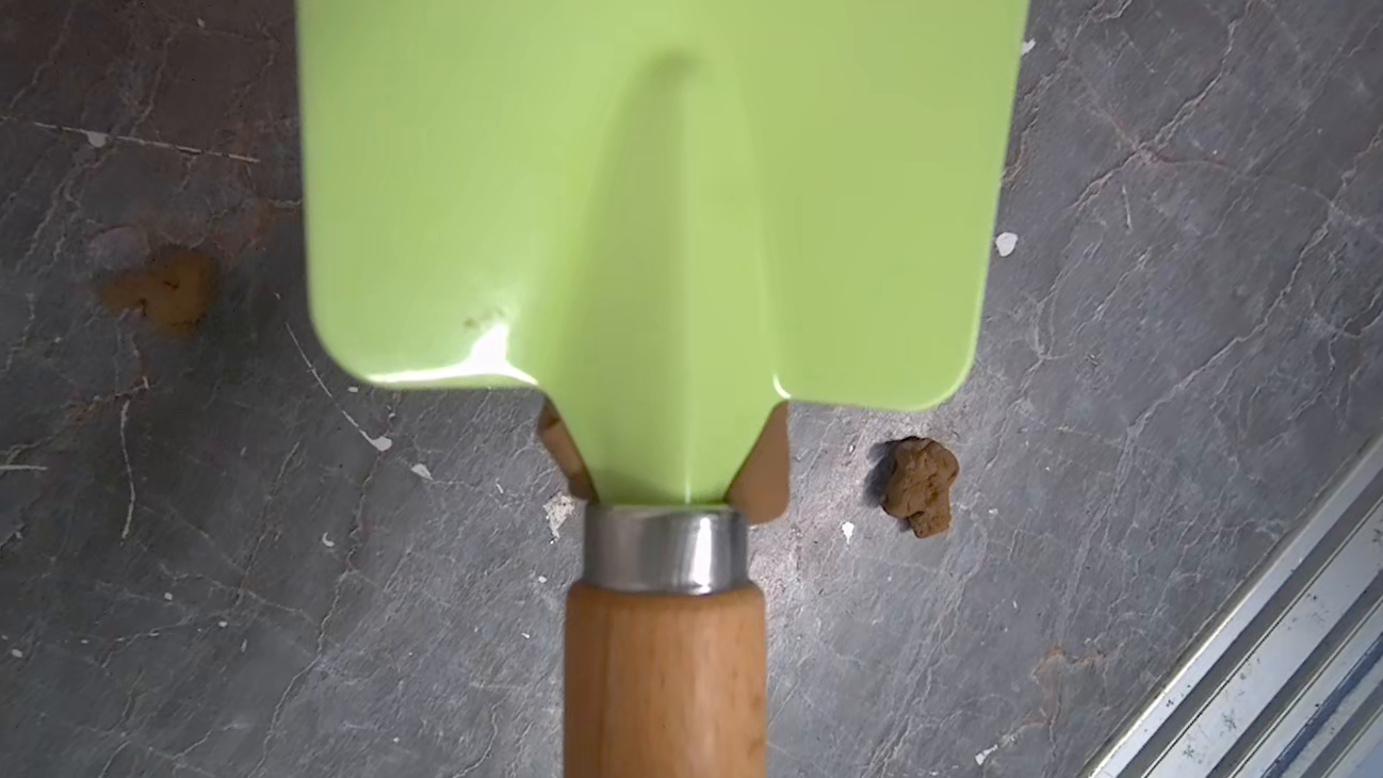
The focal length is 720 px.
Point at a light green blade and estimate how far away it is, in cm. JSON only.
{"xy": [662, 75], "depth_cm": 6.9}
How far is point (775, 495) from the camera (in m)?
0.081
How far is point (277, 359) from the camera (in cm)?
18.6
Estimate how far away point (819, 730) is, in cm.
22.8
